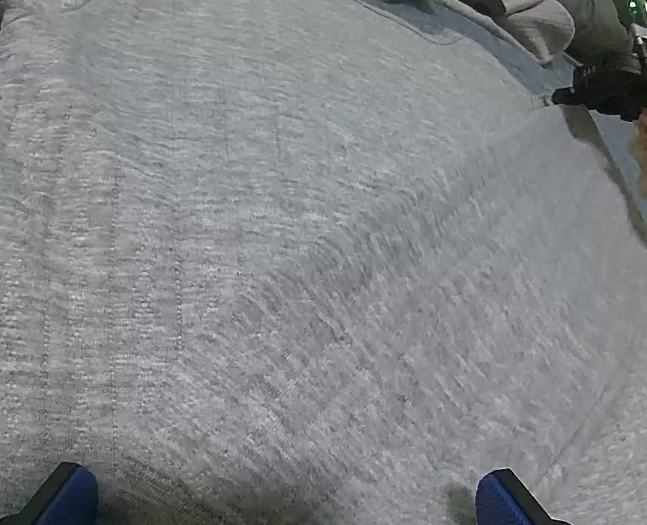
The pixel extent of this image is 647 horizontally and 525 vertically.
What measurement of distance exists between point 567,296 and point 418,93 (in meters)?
0.145

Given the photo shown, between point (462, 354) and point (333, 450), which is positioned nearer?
point (333, 450)

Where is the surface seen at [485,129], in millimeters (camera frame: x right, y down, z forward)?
(106, -89, 282)

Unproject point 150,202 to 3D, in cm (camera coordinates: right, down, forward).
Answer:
(-5.0, -1.9, 12.8)

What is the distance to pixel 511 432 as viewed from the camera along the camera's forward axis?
0.143 meters

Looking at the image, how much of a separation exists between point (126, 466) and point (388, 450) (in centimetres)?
6.9

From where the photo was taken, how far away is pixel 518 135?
0.309m

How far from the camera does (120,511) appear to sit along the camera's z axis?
0.266ft

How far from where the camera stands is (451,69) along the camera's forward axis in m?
0.327

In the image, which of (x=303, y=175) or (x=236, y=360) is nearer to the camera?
(x=236, y=360)

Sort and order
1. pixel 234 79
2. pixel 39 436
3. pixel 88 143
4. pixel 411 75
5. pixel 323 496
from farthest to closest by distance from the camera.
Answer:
pixel 411 75 > pixel 234 79 > pixel 88 143 > pixel 323 496 > pixel 39 436

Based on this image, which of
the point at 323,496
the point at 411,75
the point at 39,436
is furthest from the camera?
the point at 411,75

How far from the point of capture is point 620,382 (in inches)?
7.95

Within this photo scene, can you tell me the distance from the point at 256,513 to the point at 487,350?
10.4 cm

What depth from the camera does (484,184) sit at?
230 mm

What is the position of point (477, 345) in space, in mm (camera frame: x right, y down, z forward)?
(56, 29, 159)

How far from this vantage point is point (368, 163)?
18.9 centimetres

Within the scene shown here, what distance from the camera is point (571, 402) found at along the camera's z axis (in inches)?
6.67

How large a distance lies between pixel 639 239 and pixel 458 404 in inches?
11.52

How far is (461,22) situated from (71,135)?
1.780ft

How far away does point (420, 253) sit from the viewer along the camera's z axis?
0.561 ft

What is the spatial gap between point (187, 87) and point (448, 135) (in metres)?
0.145

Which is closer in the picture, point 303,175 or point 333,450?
point 333,450
